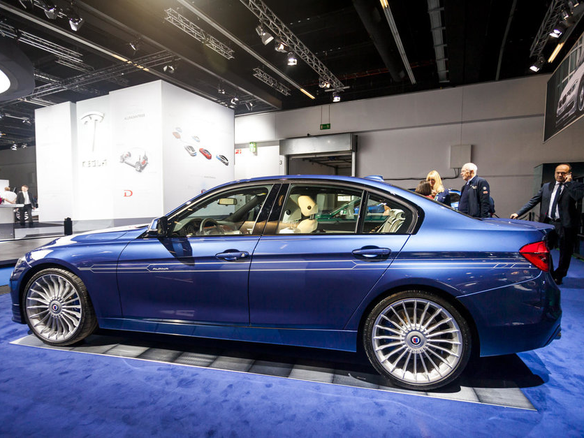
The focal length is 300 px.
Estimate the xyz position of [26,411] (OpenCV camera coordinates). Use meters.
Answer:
(-1.39, 1.01, 1.62)

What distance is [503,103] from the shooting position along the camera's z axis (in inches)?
300

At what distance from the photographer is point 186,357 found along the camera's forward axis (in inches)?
84.1

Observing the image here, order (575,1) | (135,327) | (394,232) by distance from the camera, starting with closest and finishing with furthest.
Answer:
1. (394,232)
2. (135,327)
3. (575,1)

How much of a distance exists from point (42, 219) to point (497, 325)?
14.2 metres

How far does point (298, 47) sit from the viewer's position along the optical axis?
6699 mm

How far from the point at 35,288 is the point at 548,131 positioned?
30.0ft

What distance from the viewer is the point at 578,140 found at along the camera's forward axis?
23.1ft

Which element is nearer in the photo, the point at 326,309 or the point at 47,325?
the point at 326,309

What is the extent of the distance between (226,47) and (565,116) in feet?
23.1

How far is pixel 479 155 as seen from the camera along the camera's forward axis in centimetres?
800

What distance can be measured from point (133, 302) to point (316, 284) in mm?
1298

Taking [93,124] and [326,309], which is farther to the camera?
[93,124]

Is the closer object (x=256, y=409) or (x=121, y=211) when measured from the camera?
(x=256, y=409)

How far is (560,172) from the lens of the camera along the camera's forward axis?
12.1 ft

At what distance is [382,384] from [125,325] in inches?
70.0

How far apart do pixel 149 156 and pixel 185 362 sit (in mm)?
7138

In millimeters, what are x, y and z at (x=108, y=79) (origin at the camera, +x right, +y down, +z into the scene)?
(-5451, -4151, 9104)

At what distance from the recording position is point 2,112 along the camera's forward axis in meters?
12.1

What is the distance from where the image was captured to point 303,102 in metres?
10.4

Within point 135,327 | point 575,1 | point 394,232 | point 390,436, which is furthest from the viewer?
point 575,1

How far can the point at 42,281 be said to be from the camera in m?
2.31

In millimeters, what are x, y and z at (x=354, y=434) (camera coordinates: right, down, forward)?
(298, 1017, 1389)
